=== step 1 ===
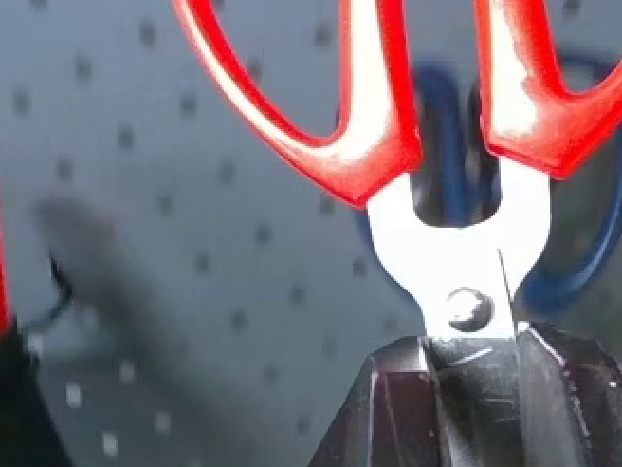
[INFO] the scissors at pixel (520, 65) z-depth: 10 centimetres
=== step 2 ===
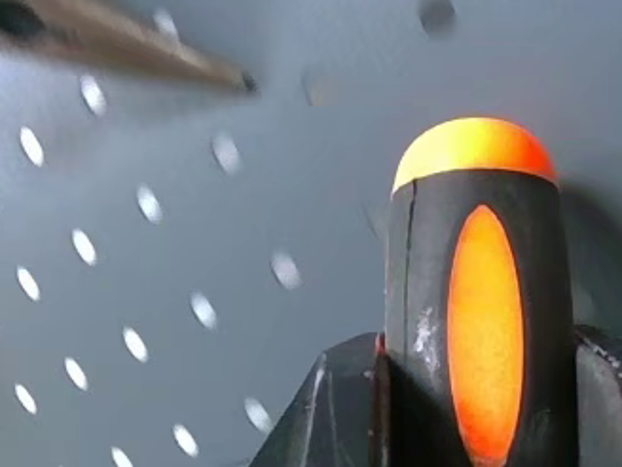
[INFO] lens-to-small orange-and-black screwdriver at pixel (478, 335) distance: 8 centimetres
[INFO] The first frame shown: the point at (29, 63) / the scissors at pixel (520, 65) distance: 23 centimetres
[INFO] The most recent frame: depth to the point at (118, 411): 19 centimetres
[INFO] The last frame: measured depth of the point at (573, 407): 8 centimetres
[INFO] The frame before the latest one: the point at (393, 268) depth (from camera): 10 centimetres
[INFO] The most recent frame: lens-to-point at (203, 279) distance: 17 centimetres
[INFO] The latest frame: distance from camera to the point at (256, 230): 16 centimetres
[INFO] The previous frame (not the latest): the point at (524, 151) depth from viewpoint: 10 centimetres
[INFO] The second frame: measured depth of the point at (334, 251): 15 centimetres
